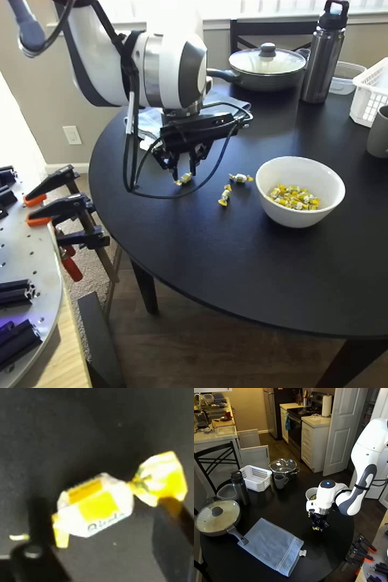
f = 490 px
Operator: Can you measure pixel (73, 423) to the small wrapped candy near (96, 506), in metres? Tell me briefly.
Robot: About 0.029 m, straight-line.
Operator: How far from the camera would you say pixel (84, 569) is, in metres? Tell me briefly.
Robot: 0.195 m.
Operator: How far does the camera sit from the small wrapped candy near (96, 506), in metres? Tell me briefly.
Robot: 0.166 m from the camera.
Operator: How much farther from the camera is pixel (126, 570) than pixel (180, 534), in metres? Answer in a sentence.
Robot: It's 0.049 m deeper.
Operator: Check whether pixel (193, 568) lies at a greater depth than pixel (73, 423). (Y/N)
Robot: N
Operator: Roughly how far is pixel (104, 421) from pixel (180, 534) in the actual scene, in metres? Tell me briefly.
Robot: Best guess: 0.047 m.
